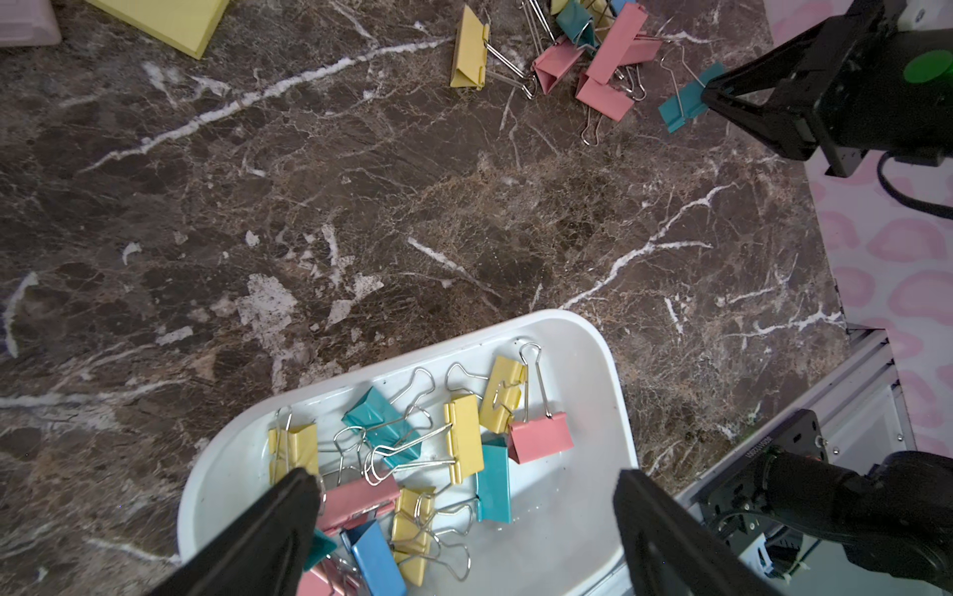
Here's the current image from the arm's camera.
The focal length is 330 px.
Depth-wise, along the approach, the teal clip at (x=494, y=510) lies in front of the fingers by 8.8 centimetres.
Depth-wise, along the approach, the pink clip at (x=554, y=63) lies in front of the fingers by 27.7 centimetres.
Depth-wise, along the approach, the yellow clip at (x=464, y=445) lies in front of the fingers by 10.0 centimetres.
In the camera picture, the jaws need to travel toward the teal clip at (x=494, y=510) by going down.
The lateral shift required before the jaws line up with the teal clip at (x=494, y=510) is 2.1 centimetres to the right.
